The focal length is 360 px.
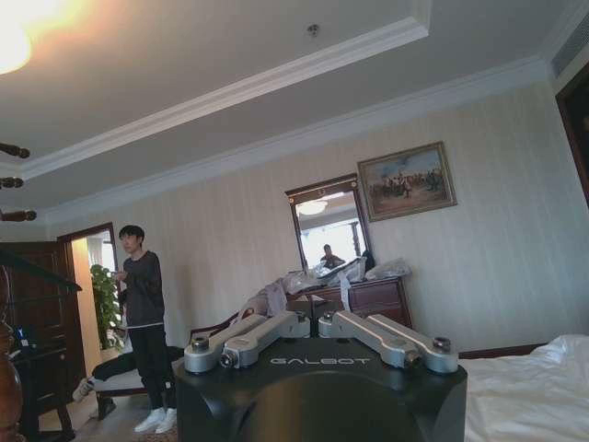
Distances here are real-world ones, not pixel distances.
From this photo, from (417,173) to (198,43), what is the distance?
87.03 inches

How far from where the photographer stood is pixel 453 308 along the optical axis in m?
3.242

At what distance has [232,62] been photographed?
2602 millimetres

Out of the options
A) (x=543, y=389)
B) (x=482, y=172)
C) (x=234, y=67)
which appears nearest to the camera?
(x=543, y=389)

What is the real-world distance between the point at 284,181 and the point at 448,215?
1.648m

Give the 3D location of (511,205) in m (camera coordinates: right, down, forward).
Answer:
(1.944, -0.163, 3.144)

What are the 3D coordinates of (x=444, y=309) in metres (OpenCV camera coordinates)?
(1.401, 0.781, 3.267)

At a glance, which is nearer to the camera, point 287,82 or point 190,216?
point 287,82

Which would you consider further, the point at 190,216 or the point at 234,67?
the point at 190,216

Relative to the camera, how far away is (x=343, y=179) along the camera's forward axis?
11.753 feet

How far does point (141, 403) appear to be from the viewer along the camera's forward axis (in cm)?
376.5

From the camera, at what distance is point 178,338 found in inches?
162.68

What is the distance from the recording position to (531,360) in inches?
53.18

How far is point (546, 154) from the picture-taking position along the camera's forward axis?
10.094 feet

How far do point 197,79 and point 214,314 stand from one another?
246.5 cm

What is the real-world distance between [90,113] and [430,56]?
277.2cm

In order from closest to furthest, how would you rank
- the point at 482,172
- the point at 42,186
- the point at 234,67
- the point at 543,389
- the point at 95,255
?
the point at 543,389 → the point at 234,67 → the point at 482,172 → the point at 42,186 → the point at 95,255

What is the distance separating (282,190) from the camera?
12.586ft

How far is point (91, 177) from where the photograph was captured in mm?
4019

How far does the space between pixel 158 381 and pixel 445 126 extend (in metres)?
3.483

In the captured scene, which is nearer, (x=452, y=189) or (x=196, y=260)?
(x=452, y=189)

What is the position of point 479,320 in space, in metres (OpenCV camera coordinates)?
(1.679, 0.856, 3.166)

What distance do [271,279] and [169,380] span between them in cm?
134.9
